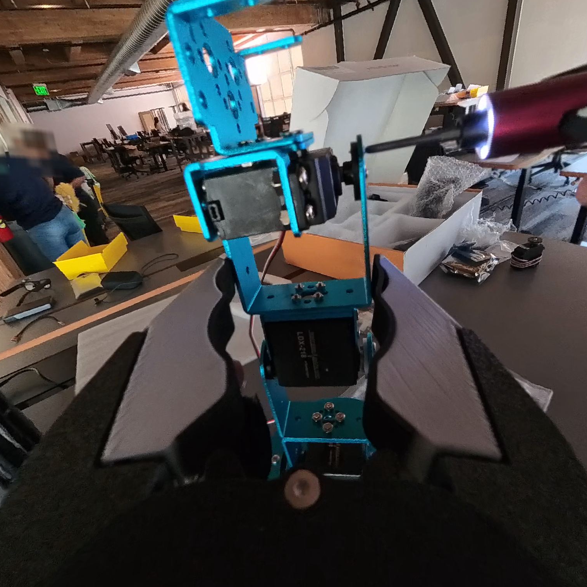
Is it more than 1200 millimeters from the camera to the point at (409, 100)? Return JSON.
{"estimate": false}
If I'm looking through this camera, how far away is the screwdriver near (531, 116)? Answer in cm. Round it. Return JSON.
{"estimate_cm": 9}
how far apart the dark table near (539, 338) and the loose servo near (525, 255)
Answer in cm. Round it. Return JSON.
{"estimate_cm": 17}
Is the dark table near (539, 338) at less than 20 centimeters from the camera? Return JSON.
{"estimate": false}
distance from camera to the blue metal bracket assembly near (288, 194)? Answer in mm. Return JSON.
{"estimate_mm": 92}
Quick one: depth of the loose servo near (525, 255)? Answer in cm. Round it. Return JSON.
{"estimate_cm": 50}
